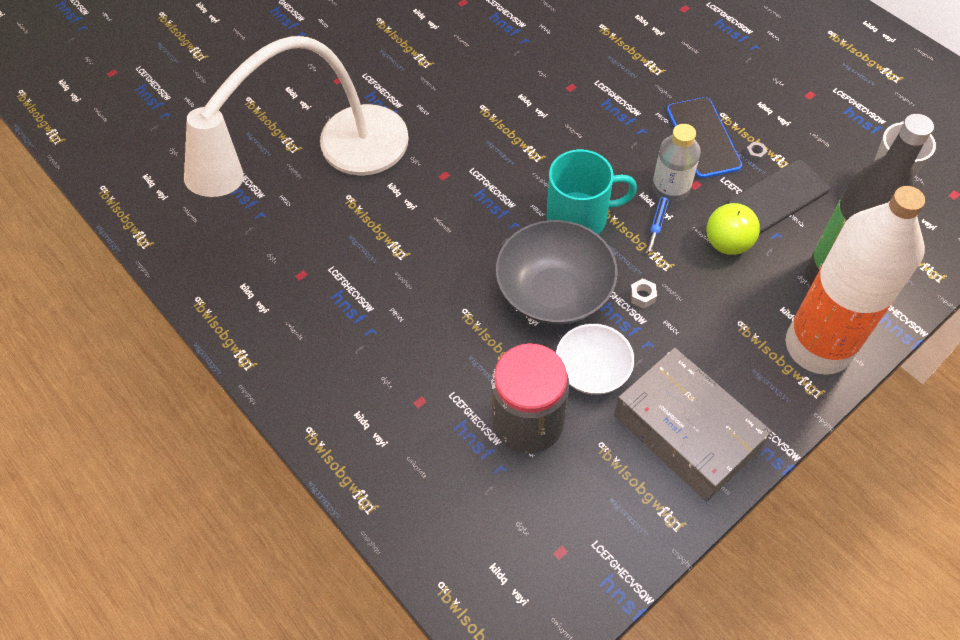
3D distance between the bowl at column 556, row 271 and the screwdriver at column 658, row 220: 16 cm.
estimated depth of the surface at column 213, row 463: 195 cm.
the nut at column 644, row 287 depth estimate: 125 cm.
